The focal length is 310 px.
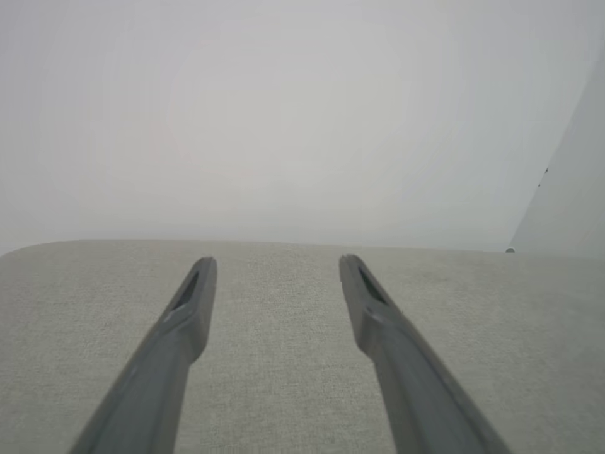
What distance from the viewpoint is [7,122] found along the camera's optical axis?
16.37 inches

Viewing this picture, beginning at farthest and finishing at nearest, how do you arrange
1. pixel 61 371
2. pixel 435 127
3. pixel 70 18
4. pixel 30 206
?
1. pixel 435 127
2. pixel 30 206
3. pixel 70 18
4. pixel 61 371

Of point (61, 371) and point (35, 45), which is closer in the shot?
point (61, 371)

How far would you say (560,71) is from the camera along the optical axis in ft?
1.970

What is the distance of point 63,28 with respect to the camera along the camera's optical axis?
37.7 cm

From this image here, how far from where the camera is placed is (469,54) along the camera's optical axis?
54.3cm

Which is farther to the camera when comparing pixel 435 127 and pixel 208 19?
pixel 435 127

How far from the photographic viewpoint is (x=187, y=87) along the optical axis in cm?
46.3

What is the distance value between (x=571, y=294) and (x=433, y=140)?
1.101 ft

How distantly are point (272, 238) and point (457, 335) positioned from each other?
0.384 metres

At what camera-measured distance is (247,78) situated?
478 millimetres

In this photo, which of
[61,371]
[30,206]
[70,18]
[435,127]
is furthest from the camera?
[435,127]

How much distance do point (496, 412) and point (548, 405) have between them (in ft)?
0.173

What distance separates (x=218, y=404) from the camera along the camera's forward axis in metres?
0.225

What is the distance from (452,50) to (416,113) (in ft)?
0.376

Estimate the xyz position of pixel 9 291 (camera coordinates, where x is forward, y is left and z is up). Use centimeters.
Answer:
(31.0, 32.0, -7.1)

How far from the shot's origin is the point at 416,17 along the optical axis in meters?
0.490

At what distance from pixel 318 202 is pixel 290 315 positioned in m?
0.335

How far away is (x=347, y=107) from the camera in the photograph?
1.775ft

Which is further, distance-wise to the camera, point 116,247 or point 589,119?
point 589,119

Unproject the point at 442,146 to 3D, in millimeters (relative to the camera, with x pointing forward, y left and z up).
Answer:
(625, -274, 160)

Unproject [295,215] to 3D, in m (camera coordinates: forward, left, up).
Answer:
(0.618, 0.014, 0.023)

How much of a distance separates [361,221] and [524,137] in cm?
38.0
